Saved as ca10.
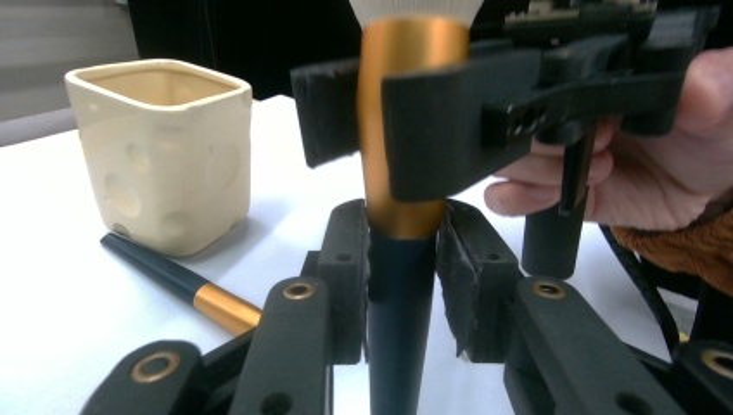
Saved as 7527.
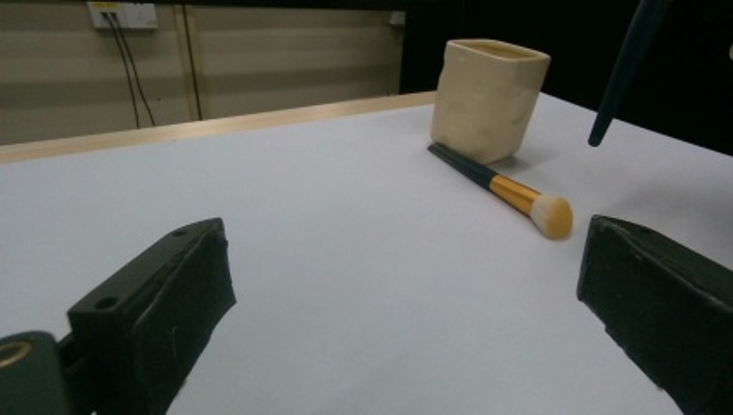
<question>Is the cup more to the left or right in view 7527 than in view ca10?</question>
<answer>right</answer>
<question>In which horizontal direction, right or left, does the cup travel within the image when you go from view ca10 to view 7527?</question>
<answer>right</answer>
